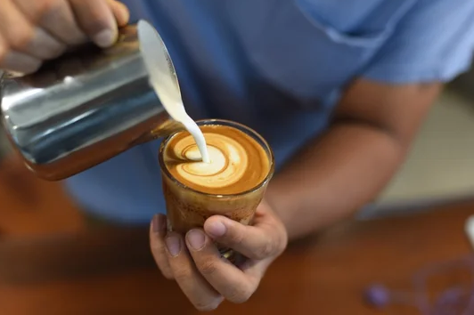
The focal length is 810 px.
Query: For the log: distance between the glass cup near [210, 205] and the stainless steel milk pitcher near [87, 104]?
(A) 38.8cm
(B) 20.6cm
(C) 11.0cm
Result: C
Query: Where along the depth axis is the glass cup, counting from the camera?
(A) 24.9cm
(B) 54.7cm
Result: B
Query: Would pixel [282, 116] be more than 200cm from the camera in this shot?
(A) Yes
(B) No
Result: B
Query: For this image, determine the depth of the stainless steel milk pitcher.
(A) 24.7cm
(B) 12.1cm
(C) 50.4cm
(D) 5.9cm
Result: C
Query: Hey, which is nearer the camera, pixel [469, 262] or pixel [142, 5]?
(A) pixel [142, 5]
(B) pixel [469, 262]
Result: A
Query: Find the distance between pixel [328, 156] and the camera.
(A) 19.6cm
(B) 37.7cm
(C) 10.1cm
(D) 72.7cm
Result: D
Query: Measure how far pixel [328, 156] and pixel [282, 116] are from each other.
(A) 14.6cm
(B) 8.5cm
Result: B
